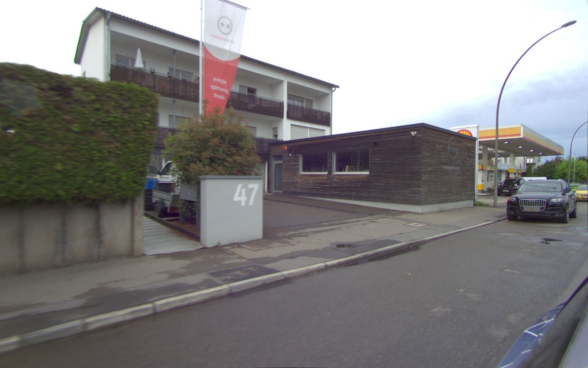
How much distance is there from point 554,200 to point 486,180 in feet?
68.6

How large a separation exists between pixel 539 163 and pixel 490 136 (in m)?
58.0

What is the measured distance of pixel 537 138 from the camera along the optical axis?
88.0ft

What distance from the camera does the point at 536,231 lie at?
9528mm

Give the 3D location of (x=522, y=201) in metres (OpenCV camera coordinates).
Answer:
(9.49, 0.84, 12.44)

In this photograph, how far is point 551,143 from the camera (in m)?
31.5

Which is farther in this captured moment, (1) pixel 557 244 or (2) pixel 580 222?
(2) pixel 580 222

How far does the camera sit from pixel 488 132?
2674 cm

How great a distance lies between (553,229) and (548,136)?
92.1ft

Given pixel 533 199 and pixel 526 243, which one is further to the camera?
pixel 533 199

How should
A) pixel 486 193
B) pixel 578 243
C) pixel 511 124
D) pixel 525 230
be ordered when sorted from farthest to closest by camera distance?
pixel 486 193 → pixel 511 124 → pixel 525 230 → pixel 578 243

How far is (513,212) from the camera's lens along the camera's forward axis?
42.2ft

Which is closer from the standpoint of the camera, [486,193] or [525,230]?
[525,230]

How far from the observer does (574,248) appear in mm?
6911

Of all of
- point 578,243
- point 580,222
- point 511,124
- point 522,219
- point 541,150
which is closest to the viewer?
point 578,243

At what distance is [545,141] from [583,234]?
2674cm

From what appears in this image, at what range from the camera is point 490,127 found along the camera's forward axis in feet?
87.3

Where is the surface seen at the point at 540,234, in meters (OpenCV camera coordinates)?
(7.35, 1.53, 8.94)

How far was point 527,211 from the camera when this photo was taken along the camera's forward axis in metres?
12.1

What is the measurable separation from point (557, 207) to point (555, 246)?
20.0 ft

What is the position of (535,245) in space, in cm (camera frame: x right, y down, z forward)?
(593, 151, 735)

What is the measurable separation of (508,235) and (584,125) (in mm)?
44777

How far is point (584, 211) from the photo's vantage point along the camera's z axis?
1631 cm
